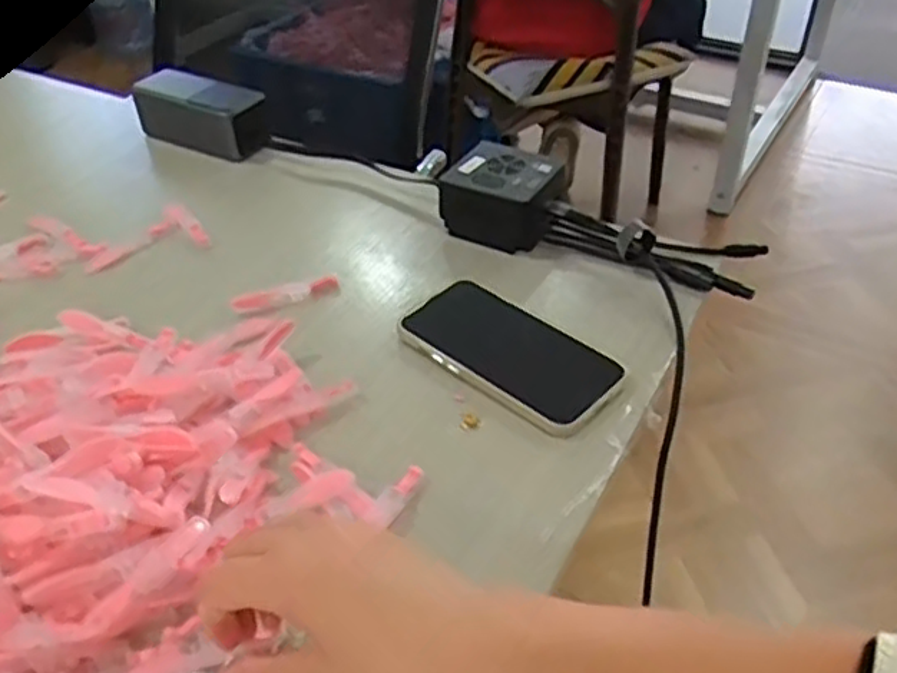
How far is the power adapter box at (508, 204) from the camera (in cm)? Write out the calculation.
Opposite edges: (438, 179), (549, 214)
True size across the view ~ 9.0 cm
Size in pixels = sqrt((549 - 438)**2 + (214 - 179)**2) = 116 px
Focal length ~ 820 px
Depth = focal length * true size / size in pixels = 820 * 9.0 / 116 = 63.6 cm
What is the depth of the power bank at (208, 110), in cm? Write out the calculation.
Opposite edges: (132, 96), (268, 132)
True size across the view ~ 13.1 cm
Size in pixels = sqrt((268 - 132)**2 + (132 - 96)**2) = 141 px
Depth = focal length * true size / size in pixels = 820 * 13.1 / 141 = 76.2 cm
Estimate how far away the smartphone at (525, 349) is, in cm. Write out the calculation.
Opposite edges: (424, 302), (601, 409)
True size across the view ~ 13.5 cm
Size in pixels = sqrt((601 - 424)**2 + (409 - 302)**2) = 207 px
Depth = focal length * true size / size in pixels = 820 * 13.5 / 207 = 53.5 cm
